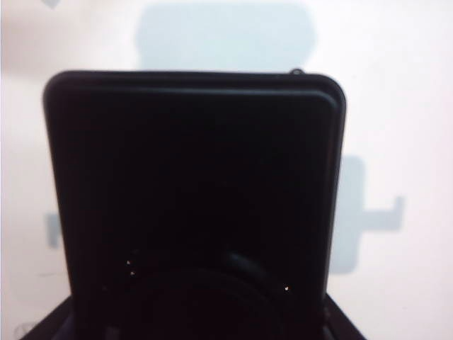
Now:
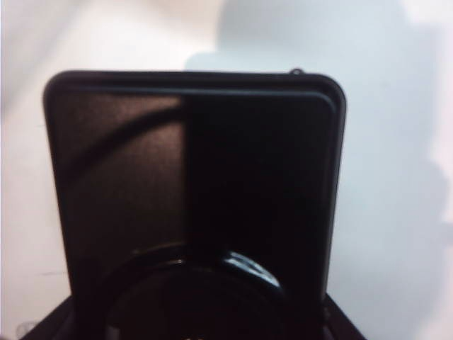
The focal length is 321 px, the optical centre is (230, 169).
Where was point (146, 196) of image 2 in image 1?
moved
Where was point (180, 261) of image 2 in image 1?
moved
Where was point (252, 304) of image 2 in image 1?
moved
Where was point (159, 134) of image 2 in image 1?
moved
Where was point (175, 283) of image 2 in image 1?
moved
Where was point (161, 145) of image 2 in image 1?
moved
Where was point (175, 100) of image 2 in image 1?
moved
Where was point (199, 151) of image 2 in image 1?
moved
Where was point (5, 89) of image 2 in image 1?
out of view
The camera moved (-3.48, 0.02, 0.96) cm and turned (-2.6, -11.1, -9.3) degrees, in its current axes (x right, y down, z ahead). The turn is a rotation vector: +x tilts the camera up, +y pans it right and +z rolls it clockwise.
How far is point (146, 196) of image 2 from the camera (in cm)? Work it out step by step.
In image 1: it moved, so can't triangulate
Depth by eye ≈ 7.6 cm
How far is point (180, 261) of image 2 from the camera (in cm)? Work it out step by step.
In image 1: it moved, so can't triangulate
Depth by eye ≈ 7.8 cm
